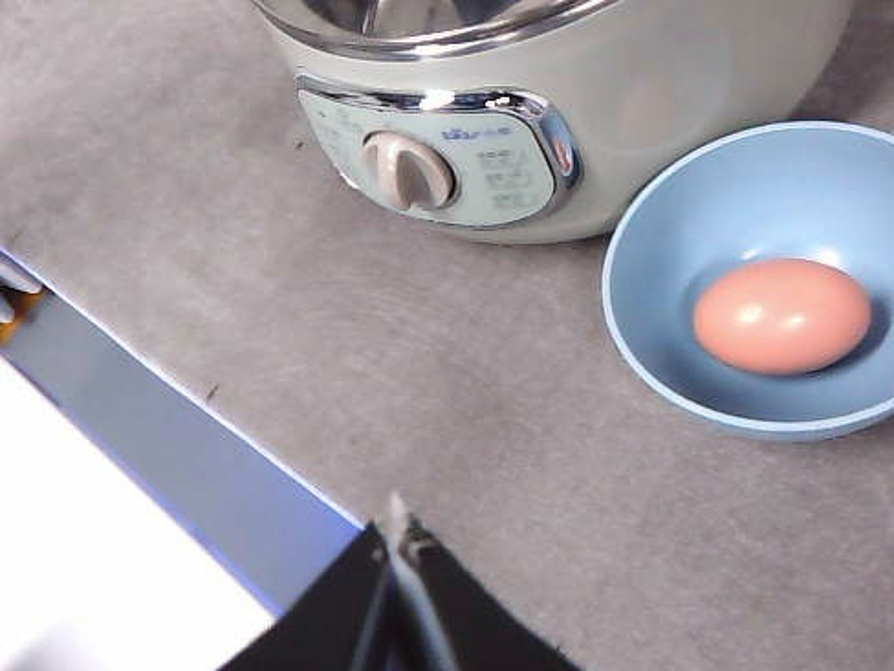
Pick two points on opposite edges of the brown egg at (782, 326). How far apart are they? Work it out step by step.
True span ≈ 4.2 cm
Opposite edges: (782, 259), (782, 374)
Span in the image = 374 - 259 = 115 px
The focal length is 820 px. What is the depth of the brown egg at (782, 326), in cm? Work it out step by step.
Depth = focal length · true span / span in the image = 820 · 4.2 / 115 = 29.9 cm
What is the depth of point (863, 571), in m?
0.283
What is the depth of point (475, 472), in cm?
35.3
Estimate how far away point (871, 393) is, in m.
0.292
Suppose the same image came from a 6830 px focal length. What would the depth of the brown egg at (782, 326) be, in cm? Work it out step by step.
Depth = focal length · true span / span in the image = 6830 · 4.2 / 115 = 249.4 cm
